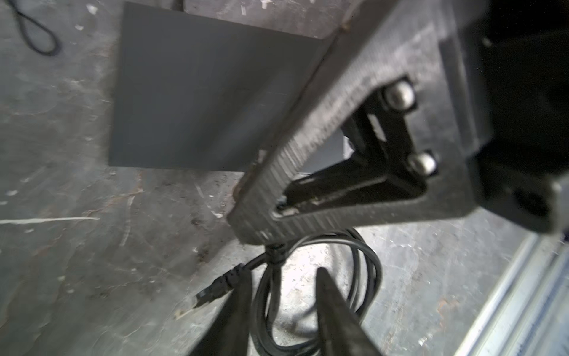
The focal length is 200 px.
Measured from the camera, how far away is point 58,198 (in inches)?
5.26

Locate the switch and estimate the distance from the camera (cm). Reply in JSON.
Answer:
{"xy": [200, 92], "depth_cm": 13.6}

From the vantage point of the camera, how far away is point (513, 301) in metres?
0.213

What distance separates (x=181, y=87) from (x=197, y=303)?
0.141 meters

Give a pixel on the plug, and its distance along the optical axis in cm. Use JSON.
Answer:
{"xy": [212, 293], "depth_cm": 13.8}

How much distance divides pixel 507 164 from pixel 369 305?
6.41 inches

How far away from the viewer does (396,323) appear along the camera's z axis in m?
0.181

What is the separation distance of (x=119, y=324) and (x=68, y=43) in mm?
188

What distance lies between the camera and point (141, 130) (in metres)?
0.126

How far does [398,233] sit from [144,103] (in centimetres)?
22.9

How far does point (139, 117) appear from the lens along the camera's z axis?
0.413 ft

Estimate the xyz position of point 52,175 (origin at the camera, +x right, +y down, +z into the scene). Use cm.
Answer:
(-15.6, 0.4, 13.4)

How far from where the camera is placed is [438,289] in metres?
0.194

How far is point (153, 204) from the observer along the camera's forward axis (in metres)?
0.146

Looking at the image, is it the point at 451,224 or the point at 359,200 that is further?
the point at 451,224

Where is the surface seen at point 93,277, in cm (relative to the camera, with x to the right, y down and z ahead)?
(-12.8, 6.9, 13.4)

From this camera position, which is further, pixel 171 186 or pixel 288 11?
pixel 288 11

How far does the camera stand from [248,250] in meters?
0.157
